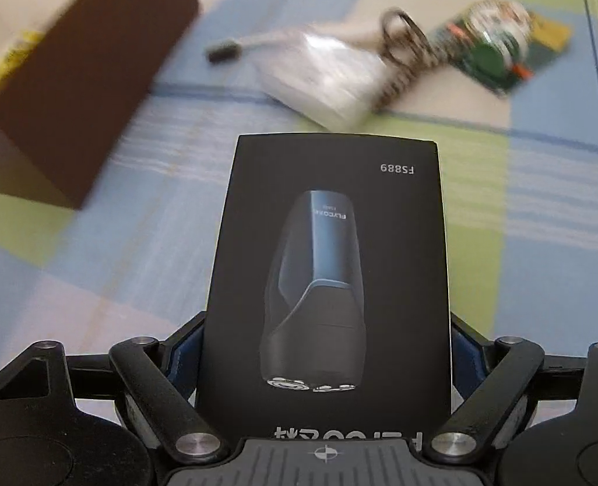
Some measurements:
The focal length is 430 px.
true distance point <399, 390> to point <70, 397>: 8.1 cm
true distance point <349, 381> to point <579, 212>: 20.6 cm
true distance point <203, 361> to point <91, 87>: 25.0 cm
depth difference (point <579, 212> farther than point <349, 381>): 11.8 cm
point <490, 309> distance from lens: 21.8 cm
point <91, 87> distance to camera: 27.9 cm
point <70, 397> camera distance: 6.7 cm
